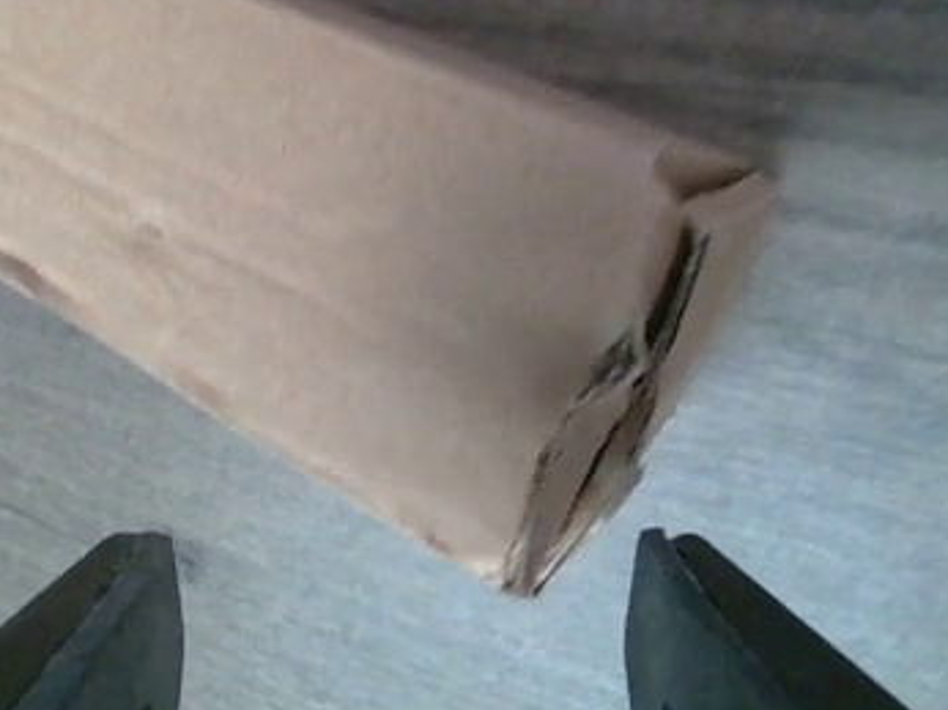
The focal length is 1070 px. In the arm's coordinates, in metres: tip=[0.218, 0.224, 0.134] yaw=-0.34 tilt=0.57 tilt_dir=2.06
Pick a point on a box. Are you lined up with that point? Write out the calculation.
Box: pixel (431, 272)
Where the gripper would land: (509, 504)
Offset right in the image ~ -0.011 m
Offset up in the image ~ 0.025 m
Image right, in the arm's axes = (cos(yaw), sin(yaw)) = (cos(-0.34), sin(-0.34)) = (0.943, -0.333)
Image up, in the arm's axes = (-sin(yaw), cos(yaw)) = (0.333, 0.943)
Move = offset right * image right + offset up * image up = -0.011 * (0.943, -0.333) + 0.025 * (0.333, 0.943) = (-0.002, 0.027) m
Goal = tip + move = (0.218, 0.224) + (-0.002, 0.027) = (0.216, 0.251) m
Length of the move = sqrt((-0.002)**2 + 0.027**2) = 0.027 m
Lined up (within 0.02 m)? 0.027 >= 0.02, so no
